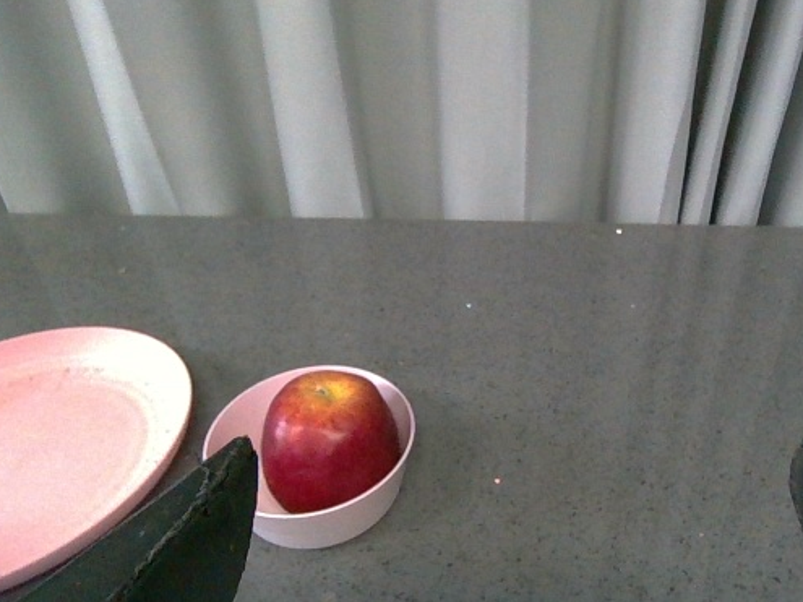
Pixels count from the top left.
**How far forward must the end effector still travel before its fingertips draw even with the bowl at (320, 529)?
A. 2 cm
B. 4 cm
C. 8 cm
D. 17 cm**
D.

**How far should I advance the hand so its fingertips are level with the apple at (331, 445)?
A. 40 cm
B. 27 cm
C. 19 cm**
C.

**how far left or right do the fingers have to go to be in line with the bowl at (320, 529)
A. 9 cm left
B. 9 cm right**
A.

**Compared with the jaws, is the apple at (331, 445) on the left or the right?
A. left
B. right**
A.

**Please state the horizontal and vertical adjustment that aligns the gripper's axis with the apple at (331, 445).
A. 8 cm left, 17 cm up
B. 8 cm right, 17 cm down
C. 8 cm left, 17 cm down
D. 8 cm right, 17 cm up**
C.

